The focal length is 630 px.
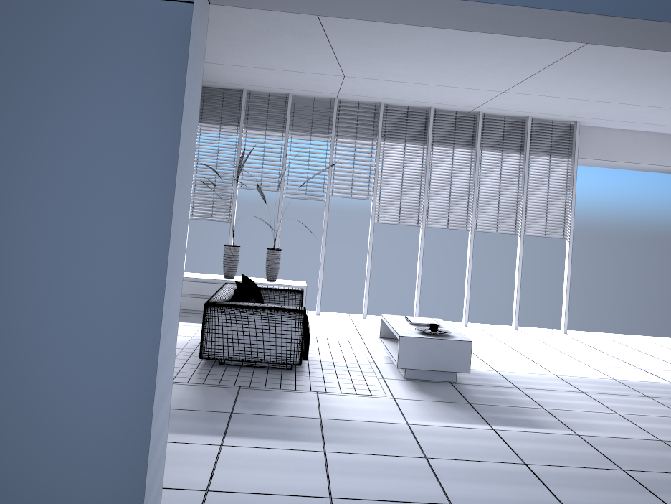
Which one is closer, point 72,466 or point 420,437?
point 72,466

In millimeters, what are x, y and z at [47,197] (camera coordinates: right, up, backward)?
(-1177, 222, -2577)

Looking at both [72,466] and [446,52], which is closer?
[72,466]

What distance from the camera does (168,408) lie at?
261cm

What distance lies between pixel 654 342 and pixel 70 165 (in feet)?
28.7

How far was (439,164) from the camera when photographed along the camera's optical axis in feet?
29.6

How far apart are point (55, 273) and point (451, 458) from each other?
253cm

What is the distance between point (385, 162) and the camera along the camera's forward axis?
29.5 ft

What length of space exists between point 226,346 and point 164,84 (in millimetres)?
3333

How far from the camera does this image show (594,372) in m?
6.70

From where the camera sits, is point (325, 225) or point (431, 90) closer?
point (431, 90)

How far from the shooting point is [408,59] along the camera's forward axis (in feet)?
20.8

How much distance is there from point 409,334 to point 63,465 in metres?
3.55

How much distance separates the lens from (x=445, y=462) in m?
3.87

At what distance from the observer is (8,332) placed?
2602mm

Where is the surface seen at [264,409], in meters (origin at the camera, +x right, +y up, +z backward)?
(-0.49, -1.08, -4.56)

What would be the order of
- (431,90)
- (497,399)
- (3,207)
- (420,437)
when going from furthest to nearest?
(431,90), (497,399), (420,437), (3,207)

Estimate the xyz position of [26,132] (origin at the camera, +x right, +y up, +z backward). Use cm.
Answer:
(-127, 49, -256)

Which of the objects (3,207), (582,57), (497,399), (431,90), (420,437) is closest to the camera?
(3,207)

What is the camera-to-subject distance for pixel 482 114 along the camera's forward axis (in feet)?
29.9

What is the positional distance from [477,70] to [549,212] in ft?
11.1

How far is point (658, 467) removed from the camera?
161 inches

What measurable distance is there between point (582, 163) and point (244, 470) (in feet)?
27.1
